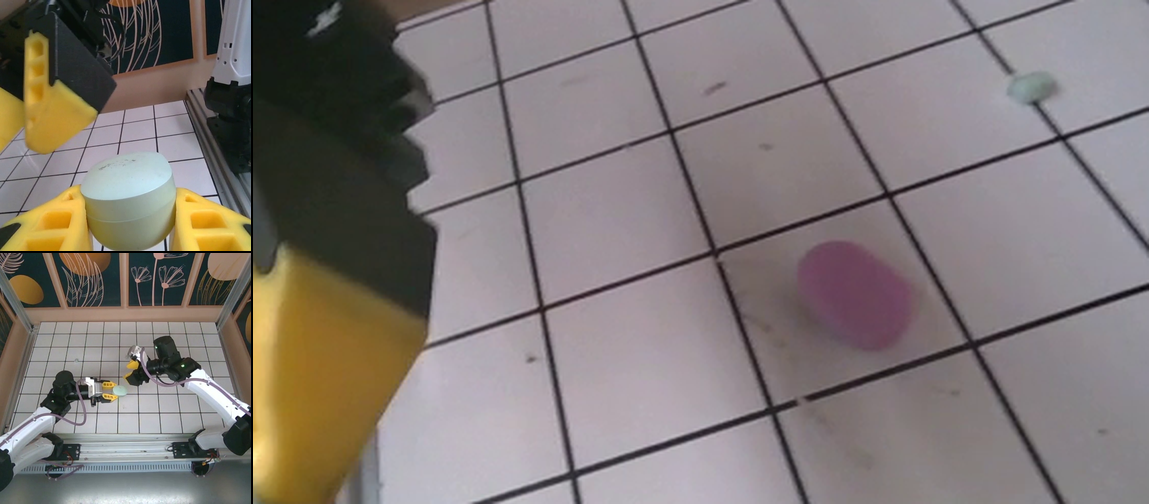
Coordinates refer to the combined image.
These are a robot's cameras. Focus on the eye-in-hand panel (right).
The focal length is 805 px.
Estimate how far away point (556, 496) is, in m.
0.380
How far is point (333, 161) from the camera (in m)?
0.139
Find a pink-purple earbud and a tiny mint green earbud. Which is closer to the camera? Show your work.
Pink-purple earbud: at (855, 293), depth ≈ 40.0 cm
Tiny mint green earbud: at (1027, 86), depth ≈ 45.4 cm
Compare the depths: 40.0 < 45.4
Closer: pink-purple earbud
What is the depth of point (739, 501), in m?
0.361
